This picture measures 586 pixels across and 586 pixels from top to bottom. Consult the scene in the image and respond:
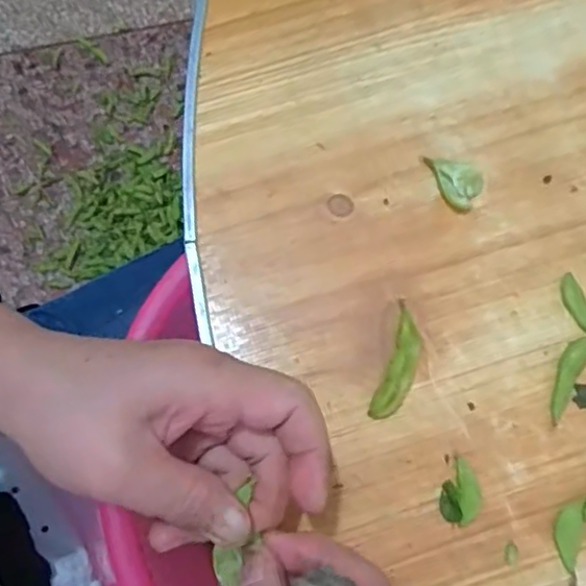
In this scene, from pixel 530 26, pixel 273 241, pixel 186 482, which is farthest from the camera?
pixel 530 26

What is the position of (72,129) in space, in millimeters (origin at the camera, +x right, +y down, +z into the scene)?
(-399, -294, 1178)

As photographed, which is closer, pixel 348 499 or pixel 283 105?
pixel 348 499

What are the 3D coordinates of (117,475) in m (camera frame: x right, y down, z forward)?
(-0.057, 0.059, 0.209)

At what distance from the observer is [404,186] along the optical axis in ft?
1.115

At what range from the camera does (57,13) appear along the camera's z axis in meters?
1.252

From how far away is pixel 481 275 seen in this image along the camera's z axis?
328 millimetres

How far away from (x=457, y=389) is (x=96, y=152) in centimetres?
100.7

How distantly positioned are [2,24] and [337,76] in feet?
3.711

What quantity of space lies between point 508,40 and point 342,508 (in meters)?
0.261

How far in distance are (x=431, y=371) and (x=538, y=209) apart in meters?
0.101

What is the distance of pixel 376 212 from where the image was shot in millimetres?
336

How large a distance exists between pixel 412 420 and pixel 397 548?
57 mm

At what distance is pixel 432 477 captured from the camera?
0.984ft

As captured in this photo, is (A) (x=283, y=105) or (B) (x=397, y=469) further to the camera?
(A) (x=283, y=105)

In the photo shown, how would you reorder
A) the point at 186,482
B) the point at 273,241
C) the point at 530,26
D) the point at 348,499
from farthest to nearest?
1. the point at 530,26
2. the point at 273,241
3. the point at 348,499
4. the point at 186,482

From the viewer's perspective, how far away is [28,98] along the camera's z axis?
3.908 feet

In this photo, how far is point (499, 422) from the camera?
308mm

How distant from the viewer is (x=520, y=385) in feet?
1.028

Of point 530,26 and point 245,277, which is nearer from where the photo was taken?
point 245,277

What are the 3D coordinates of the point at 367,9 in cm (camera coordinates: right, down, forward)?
(4.0, -15.5, 36.9)

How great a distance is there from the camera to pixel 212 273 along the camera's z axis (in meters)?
0.325

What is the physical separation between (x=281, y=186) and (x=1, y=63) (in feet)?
3.581
